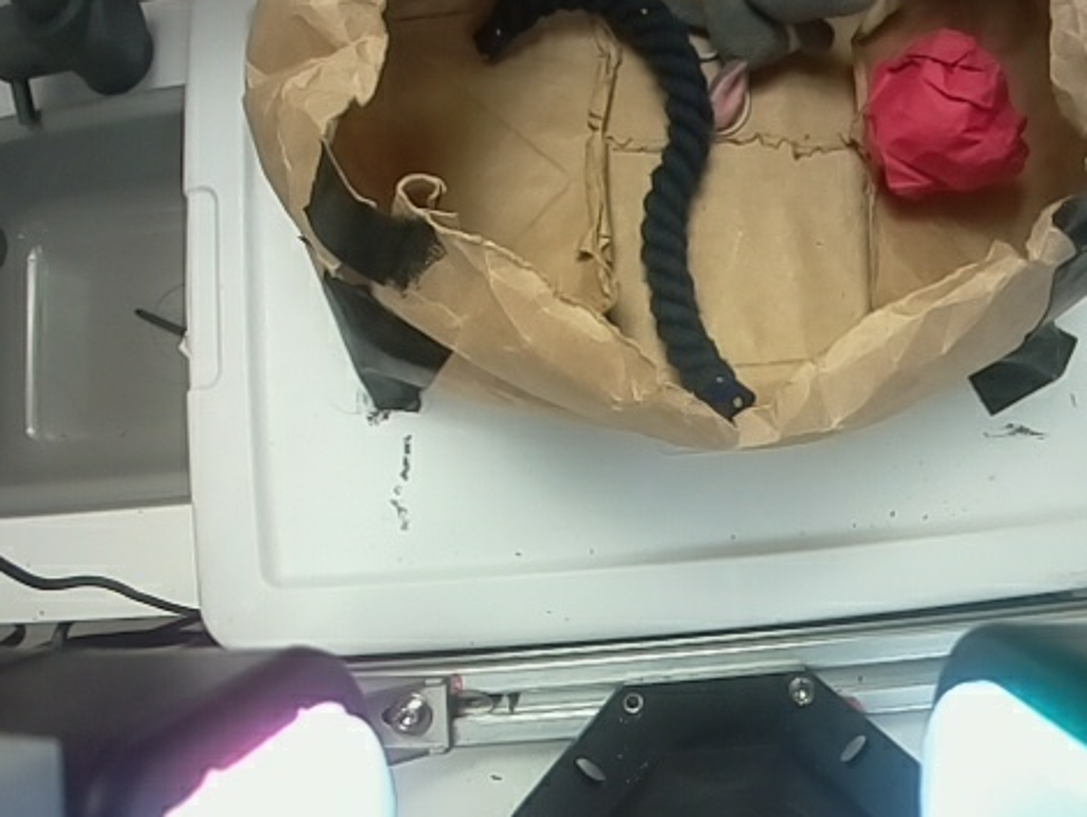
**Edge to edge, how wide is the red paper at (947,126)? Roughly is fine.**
It measures about 5 cm.

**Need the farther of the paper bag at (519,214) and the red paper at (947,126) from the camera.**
I think the paper bag.

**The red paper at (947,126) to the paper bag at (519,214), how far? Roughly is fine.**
Estimated: 16 cm.

